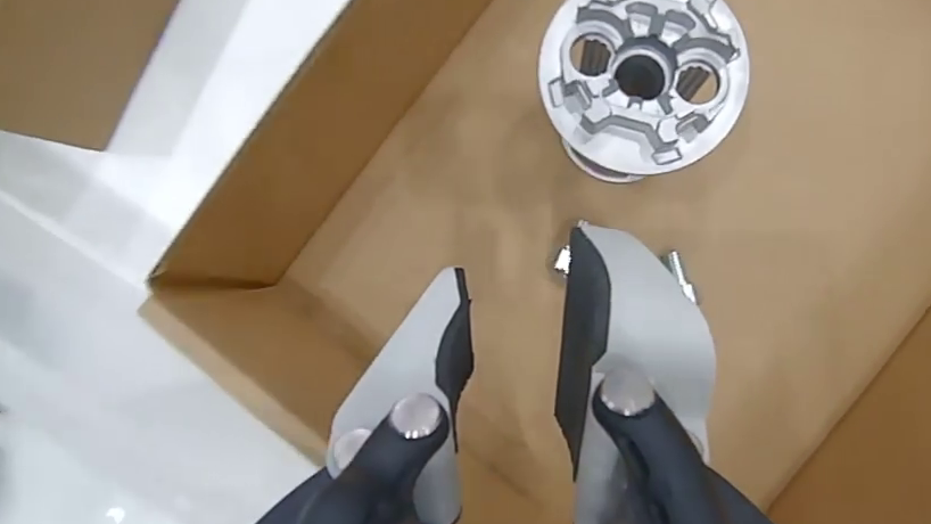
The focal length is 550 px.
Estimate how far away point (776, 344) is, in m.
0.206
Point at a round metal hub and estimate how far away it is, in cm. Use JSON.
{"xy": [642, 57], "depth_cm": 15.2}
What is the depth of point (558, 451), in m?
0.211
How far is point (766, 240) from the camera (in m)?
0.207
